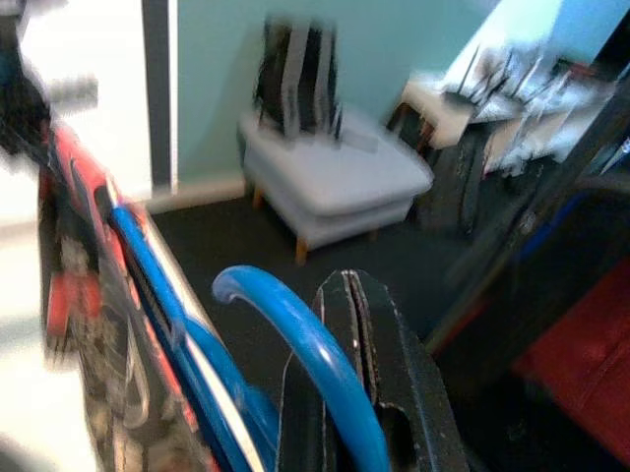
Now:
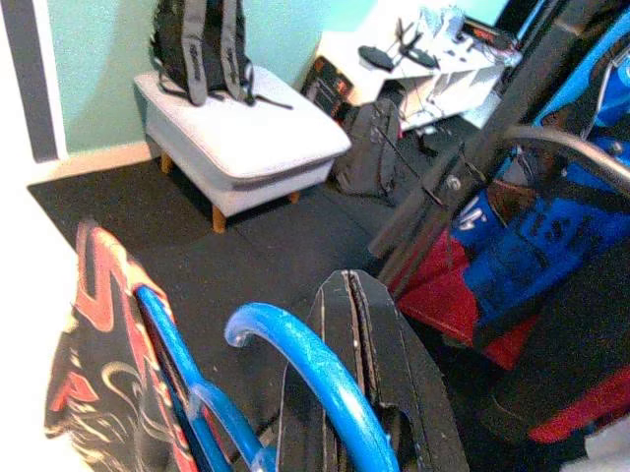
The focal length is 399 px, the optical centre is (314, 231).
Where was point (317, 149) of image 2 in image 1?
[397, 188]
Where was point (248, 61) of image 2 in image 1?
[338, 101]
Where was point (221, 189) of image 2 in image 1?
[306, 222]
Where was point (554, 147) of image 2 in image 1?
[623, 195]
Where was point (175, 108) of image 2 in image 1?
[271, 143]
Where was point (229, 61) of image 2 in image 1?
[322, 101]
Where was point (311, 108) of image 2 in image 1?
[394, 148]
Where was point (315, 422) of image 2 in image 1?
on the gripper
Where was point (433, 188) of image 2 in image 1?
[505, 230]
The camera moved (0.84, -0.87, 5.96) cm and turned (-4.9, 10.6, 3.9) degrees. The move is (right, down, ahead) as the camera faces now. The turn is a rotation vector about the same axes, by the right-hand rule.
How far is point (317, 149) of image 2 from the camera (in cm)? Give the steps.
In image 1: (397, 188)
Lens distortion: small
With the camera's turn undone = (397, 188) rotated by (4.9, -10.6, -3.9) degrees = (318, 151)
Parallax in y = 151 - 149 = 2 px, too small to triangulate
Depth by eye ~ 122.6 cm
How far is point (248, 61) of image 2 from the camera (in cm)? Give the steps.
In image 1: (338, 101)
Lens distortion: small
With the camera's turn undone = (338, 101) rotated by (4.9, -10.6, -3.9) degrees = (253, 62)
Parallax in x = 253 - 248 = 5 px, too small to triangulate
Depth by eye ~ 130.5 cm
